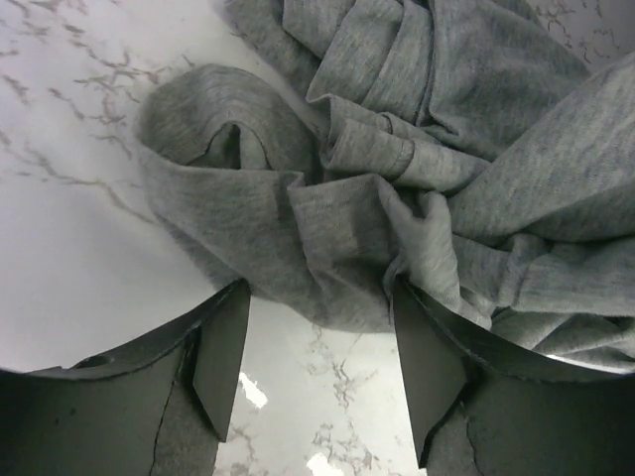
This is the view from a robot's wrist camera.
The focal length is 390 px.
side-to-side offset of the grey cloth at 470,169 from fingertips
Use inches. 2.0 inches right, more or less.
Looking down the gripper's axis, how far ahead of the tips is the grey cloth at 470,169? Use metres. Something like 0.020 metres.
